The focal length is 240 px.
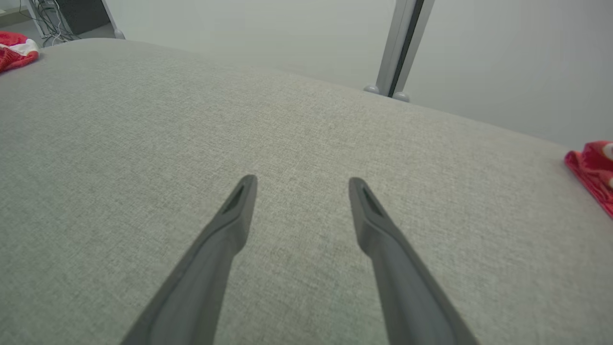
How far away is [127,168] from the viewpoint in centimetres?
16.9

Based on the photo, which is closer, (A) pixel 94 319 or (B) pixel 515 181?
(A) pixel 94 319

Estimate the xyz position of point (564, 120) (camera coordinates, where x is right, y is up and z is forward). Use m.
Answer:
(0.496, 0.090, 0.422)

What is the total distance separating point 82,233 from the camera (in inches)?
5.25

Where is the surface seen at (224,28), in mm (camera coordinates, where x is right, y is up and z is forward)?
(-221, 387, 643)

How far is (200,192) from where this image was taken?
0.509ft

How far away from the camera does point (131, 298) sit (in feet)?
0.365

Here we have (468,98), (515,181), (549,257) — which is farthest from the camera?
(468,98)

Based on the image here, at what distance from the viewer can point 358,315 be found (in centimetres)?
10.9

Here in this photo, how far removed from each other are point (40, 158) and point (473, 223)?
322 mm

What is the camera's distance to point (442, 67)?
0.471 metres

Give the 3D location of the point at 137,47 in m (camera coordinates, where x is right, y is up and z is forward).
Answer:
(-0.288, 0.209, 0.395)

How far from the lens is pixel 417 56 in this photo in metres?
0.481

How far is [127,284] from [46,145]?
0.537ft

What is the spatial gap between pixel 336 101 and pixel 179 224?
201mm

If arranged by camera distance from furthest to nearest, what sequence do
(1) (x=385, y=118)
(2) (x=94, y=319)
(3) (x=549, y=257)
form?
(1) (x=385, y=118) > (3) (x=549, y=257) > (2) (x=94, y=319)

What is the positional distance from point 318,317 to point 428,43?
53.0cm

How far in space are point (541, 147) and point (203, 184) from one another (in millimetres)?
323

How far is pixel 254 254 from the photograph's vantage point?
0.417 ft

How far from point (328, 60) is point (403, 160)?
0.454 m

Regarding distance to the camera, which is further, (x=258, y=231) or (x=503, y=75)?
(x=503, y=75)

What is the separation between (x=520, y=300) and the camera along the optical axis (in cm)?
11.5

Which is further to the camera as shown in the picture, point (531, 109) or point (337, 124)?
point (531, 109)
